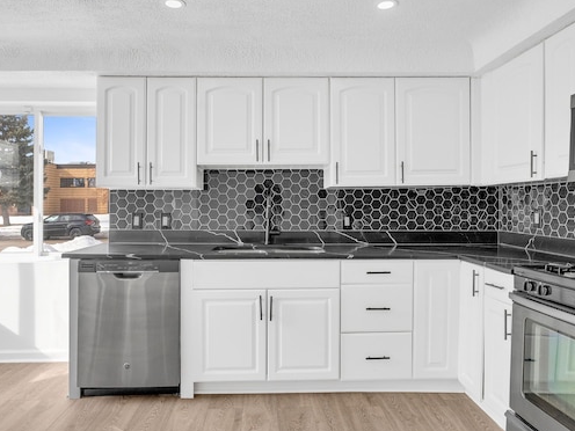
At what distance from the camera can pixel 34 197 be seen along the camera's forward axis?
3.59 meters

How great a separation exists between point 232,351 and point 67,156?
212 cm

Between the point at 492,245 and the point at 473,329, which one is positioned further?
the point at 492,245

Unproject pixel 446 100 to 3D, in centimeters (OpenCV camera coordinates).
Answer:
(110, -80, 322)

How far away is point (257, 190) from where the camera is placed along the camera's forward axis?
3.51 m

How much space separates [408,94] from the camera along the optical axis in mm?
3203

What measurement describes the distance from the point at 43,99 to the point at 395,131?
267cm

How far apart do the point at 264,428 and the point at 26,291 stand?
88.0 inches

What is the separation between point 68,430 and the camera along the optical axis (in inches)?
93.0

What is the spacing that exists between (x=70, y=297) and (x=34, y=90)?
1748mm

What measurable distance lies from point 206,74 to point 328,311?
69.9 inches

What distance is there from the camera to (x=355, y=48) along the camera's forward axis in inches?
120

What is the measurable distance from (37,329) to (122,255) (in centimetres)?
135

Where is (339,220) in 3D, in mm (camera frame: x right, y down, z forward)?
(394, 40, 3534)

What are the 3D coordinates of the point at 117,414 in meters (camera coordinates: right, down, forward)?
(-0.97, 1.14, 2.56)

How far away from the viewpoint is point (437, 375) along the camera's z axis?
2.92 m

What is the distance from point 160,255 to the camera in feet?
9.00

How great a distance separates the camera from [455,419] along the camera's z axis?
260 centimetres

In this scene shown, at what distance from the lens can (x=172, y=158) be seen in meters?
3.11

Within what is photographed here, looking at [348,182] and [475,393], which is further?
[348,182]
